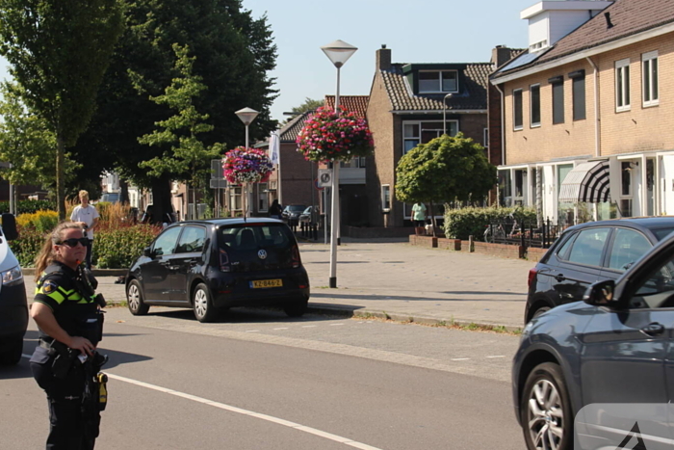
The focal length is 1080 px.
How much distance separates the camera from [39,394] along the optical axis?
10354mm

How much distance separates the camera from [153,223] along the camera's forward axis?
46080 mm

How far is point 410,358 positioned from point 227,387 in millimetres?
2932

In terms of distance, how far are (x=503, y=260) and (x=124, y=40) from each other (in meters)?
22.1

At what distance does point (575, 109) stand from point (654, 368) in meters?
31.4

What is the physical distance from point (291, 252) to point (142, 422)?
8.96 metres

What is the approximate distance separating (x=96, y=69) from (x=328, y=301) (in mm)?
8505

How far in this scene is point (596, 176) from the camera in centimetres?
3364

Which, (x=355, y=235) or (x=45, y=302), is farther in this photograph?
(x=355, y=235)

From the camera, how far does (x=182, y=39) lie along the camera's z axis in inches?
1842

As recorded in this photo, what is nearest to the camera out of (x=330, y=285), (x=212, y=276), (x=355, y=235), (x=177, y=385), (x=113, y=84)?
(x=177, y=385)

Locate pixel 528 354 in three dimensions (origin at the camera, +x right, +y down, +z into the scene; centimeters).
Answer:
(128, 87, 731)

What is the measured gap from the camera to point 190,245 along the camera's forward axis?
1787cm

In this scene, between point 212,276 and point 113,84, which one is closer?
point 212,276

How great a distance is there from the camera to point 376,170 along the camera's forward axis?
63.6 meters

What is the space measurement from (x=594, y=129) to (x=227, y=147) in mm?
17675

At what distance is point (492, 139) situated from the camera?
43972mm

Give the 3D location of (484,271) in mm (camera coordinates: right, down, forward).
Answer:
(3684, 1154, 27114)

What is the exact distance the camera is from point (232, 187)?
127 feet

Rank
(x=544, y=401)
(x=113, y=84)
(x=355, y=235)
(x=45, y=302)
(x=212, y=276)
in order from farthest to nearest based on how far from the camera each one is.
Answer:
1. (x=355, y=235)
2. (x=113, y=84)
3. (x=212, y=276)
4. (x=544, y=401)
5. (x=45, y=302)

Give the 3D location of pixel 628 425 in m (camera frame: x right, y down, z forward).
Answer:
(1.67, 1.15, 6.27)

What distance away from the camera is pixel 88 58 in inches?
943

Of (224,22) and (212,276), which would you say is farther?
(224,22)
